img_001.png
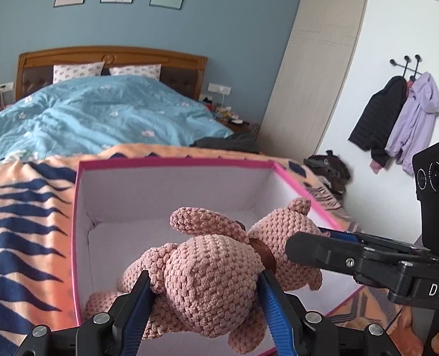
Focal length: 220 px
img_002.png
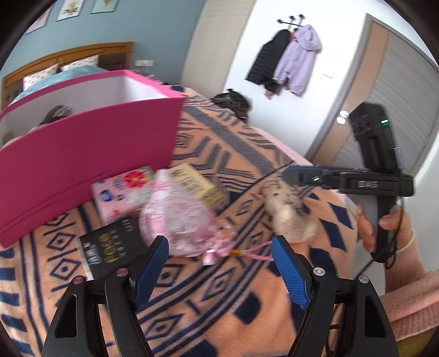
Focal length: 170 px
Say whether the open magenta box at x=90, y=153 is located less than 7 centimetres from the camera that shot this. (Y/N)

N

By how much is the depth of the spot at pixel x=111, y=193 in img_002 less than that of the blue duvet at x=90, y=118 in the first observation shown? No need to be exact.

78 centimetres

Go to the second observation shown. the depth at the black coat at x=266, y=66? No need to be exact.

114 centimetres

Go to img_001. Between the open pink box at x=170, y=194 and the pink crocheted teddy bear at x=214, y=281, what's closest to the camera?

The pink crocheted teddy bear

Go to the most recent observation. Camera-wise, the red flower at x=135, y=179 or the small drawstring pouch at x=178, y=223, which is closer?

The small drawstring pouch

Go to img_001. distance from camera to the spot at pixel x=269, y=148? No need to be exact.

245 centimetres

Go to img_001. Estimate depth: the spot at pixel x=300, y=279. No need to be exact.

13 centimetres

